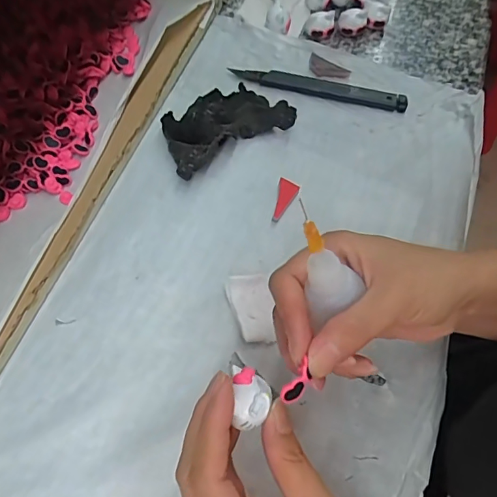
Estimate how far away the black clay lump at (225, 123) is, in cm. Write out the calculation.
Edge pixels: (176, 170), (296, 109)
Physical size across the view: about 10.4 cm
Size in pixels = sqrt((296 - 176)^2 + (170 - 109)^2) = 135 px
Focal length: about 450 px
Depth = focal length * physical size / size in pixels = 450 * 10.4 / 135 = 34.7 cm
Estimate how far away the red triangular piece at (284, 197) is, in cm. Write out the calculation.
Edge pixels: (285, 178), (276, 222)
Physical size across the view: about 3.3 cm
Size in pixels = sqrt((285 - 276)^2 + (222 - 178)^2) = 45 px
Depth = focal length * physical size / size in pixels = 450 * 3.3 / 45 = 33.0 cm
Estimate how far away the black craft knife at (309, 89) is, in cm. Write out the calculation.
Edge pixels: (228, 70), (407, 105)
Physical size across the view: about 15.2 cm
Size in pixels = sqrt((407 - 228)^2 + (105 - 70)^2) = 182 px
Depth = focal length * physical size / size in pixels = 450 * 15.2 / 182 = 37.6 cm
